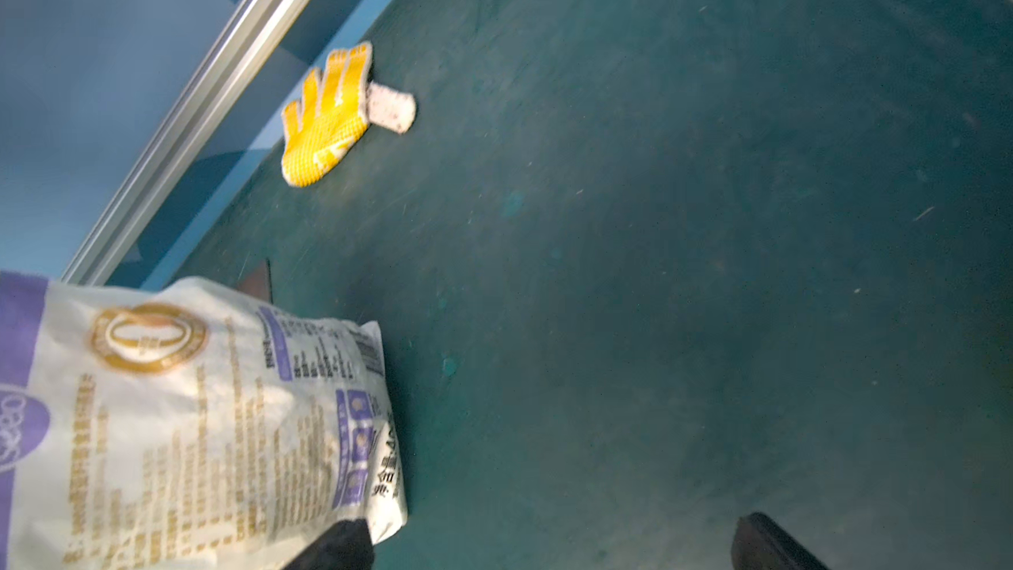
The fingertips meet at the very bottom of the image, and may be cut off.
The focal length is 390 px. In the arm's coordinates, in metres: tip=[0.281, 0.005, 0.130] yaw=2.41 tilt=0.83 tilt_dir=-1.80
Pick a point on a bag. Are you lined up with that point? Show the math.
Bag: pixel (192, 435)
Going straight down, the gripper lands at: (653, 490)
Offset right in the image ~ -0.186 m
Offset up in the image ~ 0.025 m
Image right, in the arm's axes = (cos(yaw), sin(yaw)) = (cos(2.41), sin(2.41)) = (-0.744, 0.668)
Image up, in the arm's axes = (-sin(yaw), cos(yaw)) = (-0.668, -0.744)
Move = offset right * image right + offset up * image up = -0.186 * (-0.744, 0.668) + 0.025 * (-0.668, -0.744) = (0.122, -0.143) m
Goal = tip + move = (0.281, 0.005) + (0.122, -0.143) = (0.403, -0.138) m
Length of the move = sqrt(0.122**2 + (-0.143)**2) = 0.188 m
Lined up (within 0.02 m)? 0.188 >= 0.02, so no
